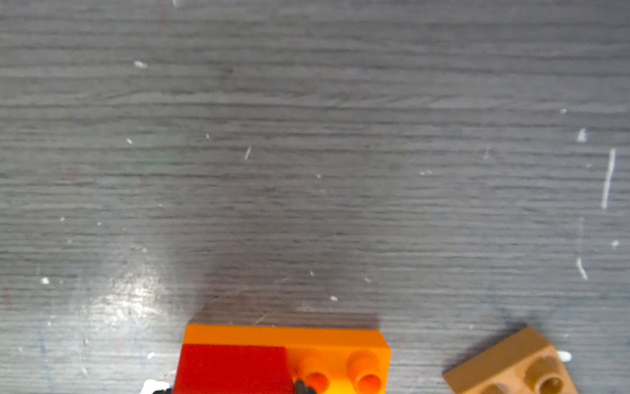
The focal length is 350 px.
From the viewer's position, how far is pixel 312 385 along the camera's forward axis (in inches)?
4.08

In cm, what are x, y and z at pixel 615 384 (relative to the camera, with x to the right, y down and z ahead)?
(9.5, 5.7, 13.5)

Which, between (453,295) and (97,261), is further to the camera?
(453,295)

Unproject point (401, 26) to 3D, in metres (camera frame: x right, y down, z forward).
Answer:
(0.020, -0.039, 0.093)

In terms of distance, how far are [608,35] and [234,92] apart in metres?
0.093

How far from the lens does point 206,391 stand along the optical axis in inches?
3.13

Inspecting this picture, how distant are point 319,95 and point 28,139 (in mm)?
78

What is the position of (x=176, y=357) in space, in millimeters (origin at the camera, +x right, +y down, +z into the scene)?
(-44, 47, 104)

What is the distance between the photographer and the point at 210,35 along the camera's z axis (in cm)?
8.4

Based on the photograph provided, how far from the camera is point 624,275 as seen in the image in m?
0.124

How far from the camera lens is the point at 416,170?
103 millimetres

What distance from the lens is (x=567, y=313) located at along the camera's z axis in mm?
125

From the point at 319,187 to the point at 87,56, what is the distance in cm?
6.8

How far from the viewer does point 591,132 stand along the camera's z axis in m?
0.110

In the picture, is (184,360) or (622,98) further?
(622,98)

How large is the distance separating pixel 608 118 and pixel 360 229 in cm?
6.9

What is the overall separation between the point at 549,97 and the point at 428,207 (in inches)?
1.52

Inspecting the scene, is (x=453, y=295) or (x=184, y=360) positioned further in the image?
(x=453, y=295)

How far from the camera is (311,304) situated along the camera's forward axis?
0.108m

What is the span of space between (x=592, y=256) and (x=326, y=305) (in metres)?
0.078

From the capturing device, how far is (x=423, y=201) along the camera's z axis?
10.6 centimetres
